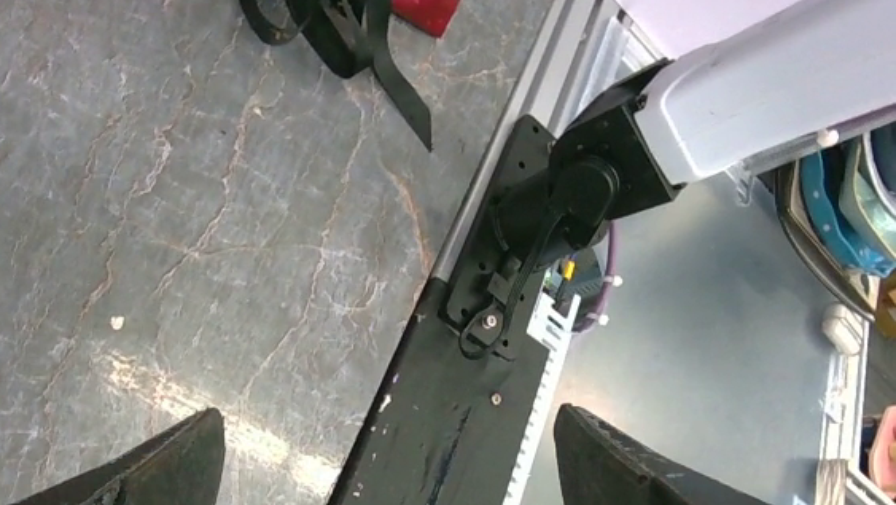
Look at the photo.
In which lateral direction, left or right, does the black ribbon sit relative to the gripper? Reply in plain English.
Easy: left.
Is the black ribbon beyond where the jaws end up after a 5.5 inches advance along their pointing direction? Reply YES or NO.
YES
